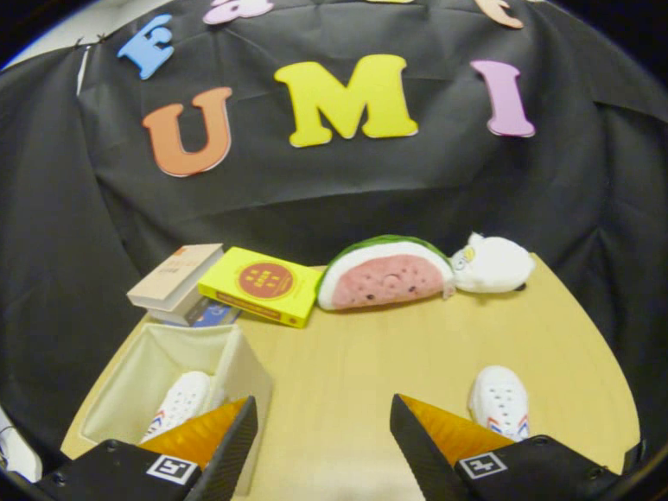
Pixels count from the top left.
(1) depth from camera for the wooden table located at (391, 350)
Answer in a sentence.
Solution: It's 47.3 cm away.
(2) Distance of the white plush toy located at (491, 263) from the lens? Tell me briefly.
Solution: Somewhere near 53.0 cm.
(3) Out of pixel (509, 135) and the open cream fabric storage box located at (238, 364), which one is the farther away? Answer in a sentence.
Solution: The farther one is pixel (509, 135).
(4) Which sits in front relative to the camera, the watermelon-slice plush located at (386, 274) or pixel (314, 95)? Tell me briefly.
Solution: The watermelon-slice plush located at (386, 274), I think.
